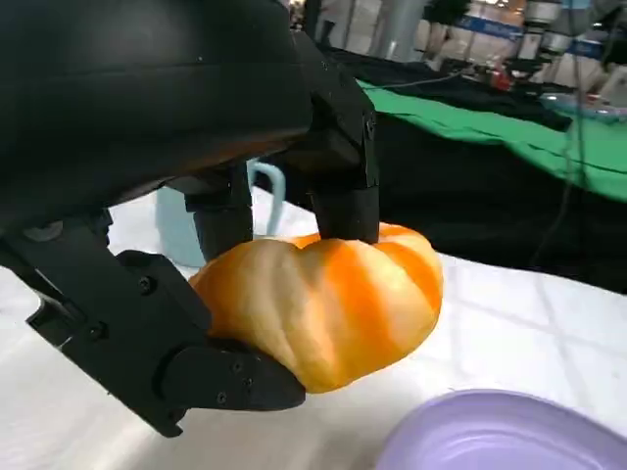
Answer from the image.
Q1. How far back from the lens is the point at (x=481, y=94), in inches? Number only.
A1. 34.6

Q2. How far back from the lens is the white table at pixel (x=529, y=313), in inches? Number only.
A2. 13.9

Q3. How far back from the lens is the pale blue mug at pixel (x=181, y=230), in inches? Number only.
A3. 11.3

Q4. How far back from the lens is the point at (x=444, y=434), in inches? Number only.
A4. 8.0

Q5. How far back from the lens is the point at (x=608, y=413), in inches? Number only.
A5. 10.3

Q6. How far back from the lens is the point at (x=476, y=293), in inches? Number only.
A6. 14.5

